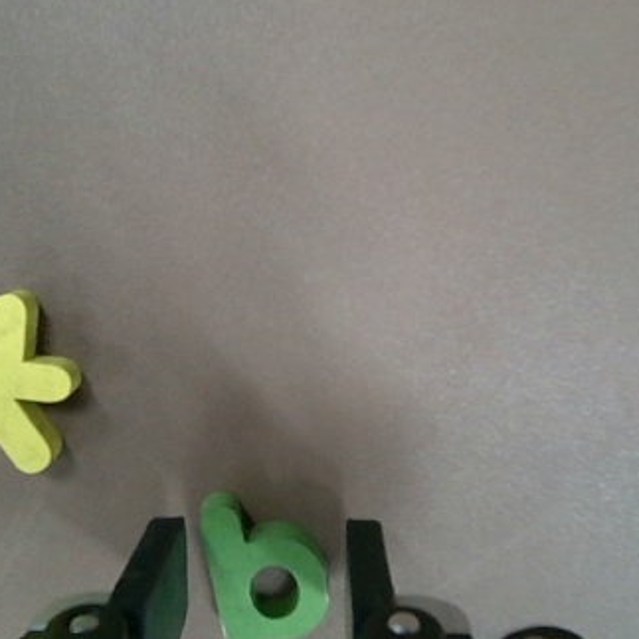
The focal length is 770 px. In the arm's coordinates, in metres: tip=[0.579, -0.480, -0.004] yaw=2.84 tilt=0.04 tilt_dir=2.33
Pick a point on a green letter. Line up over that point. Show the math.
Green letter: at (260, 574)
Spot straight below the gripper: (262, 591)
Offset right in the image ≈ -0.001 m
Offset up in the image ≈ 0.003 m
Image right, in the arm's axes = (cos(yaw), sin(yaw)) = (cos(2.84), sin(2.84)) = (-0.955, 0.297)
Image up, in the arm's axes = (-sin(yaw), cos(yaw)) = (-0.297, -0.955)
Move = offset right × image right + offset up × image up = -0.001 × (-0.955, 0.297) + 0.003 × (-0.297, -0.955) = (0.000, -0.003) m
Goal = tip + move = (0.579, -0.480) + (0.000, -0.003) = (0.579, -0.483) m
Distance to move = √(0.000² + (-0.003)²) = 0.003 m
Lined up already (within 0.02 m)? 0.003 < 0.02, so yes
